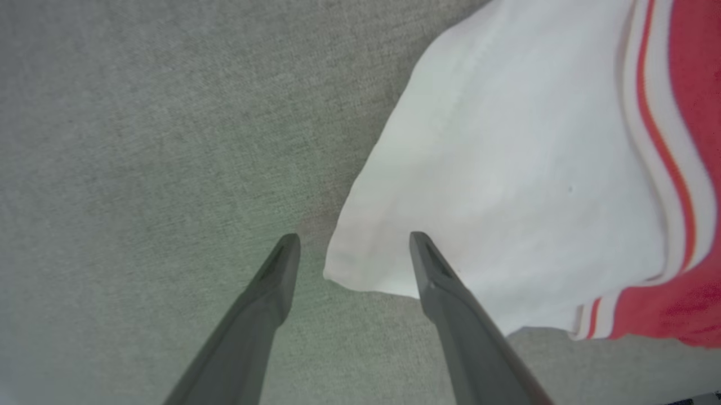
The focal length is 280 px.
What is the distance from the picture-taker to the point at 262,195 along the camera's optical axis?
11.6 centimetres

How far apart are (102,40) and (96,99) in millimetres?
25

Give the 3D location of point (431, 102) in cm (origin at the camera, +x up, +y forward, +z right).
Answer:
(3.3, 9.8, 2.6)

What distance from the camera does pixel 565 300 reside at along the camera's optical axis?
0.374 feet

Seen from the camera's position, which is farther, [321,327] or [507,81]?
[321,327]

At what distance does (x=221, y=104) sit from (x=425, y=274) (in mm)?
101

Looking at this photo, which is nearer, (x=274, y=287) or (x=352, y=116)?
(x=274, y=287)

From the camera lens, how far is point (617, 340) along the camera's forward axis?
0.124 metres

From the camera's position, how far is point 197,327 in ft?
0.445

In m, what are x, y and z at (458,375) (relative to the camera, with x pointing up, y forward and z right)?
(-0.041, 0.061, 0.022)

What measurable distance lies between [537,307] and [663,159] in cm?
7.5

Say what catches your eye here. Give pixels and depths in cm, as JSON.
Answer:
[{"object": "white sleeve", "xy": [507, 169], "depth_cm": 10.3}]

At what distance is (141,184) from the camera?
0.122 m

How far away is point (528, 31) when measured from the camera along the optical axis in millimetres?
89

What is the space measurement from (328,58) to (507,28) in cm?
6.2

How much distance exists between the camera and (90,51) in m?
0.114

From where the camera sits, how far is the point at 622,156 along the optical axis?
0.100 metres

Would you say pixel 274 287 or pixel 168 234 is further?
pixel 168 234
